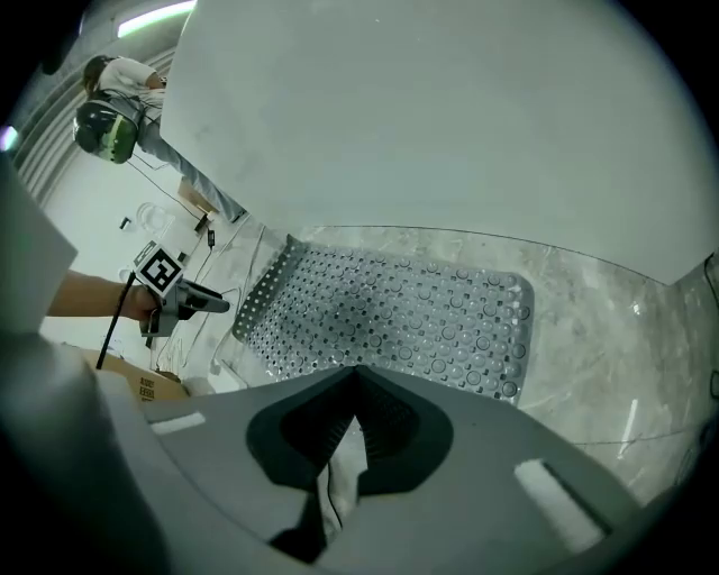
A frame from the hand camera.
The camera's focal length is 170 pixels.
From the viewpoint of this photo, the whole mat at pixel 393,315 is 300 mm away.
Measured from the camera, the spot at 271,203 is 491 mm away.
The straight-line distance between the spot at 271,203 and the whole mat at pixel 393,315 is 508 mm.
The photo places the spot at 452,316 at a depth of 255 mm.
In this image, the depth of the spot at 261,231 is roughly 714 mm.
